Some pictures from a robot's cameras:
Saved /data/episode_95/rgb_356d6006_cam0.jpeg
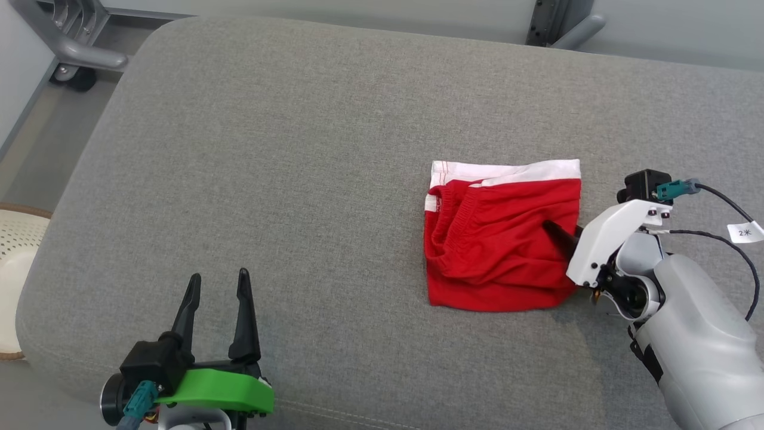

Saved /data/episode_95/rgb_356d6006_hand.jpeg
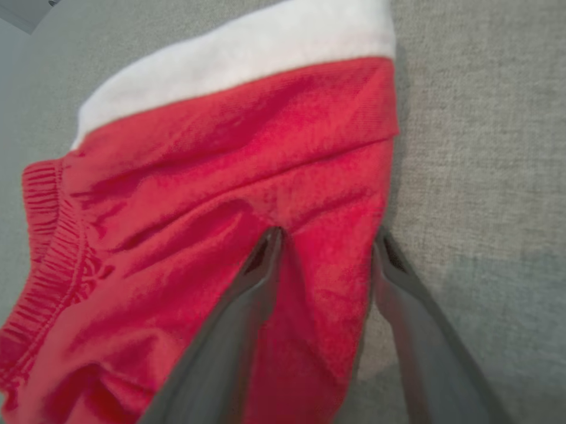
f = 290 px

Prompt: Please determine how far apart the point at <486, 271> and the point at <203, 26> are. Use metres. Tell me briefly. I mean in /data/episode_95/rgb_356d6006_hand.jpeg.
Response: ~0.185 m

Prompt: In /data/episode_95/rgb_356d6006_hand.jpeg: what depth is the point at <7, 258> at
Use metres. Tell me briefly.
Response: About 0.244 m from the camera.

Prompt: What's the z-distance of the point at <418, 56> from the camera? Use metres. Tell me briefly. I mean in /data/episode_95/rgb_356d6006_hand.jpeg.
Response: 0.100 m, roughly.

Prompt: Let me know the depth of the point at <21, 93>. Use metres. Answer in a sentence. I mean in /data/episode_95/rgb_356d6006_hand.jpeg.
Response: The depth is 0.309 m.

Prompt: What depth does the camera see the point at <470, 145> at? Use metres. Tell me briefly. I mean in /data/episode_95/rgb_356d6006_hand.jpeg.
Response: Somewhere near 0.086 m.

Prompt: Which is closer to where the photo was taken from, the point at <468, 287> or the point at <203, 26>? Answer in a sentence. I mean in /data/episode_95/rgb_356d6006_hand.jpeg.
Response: The nearer one is the point at <468, 287>.

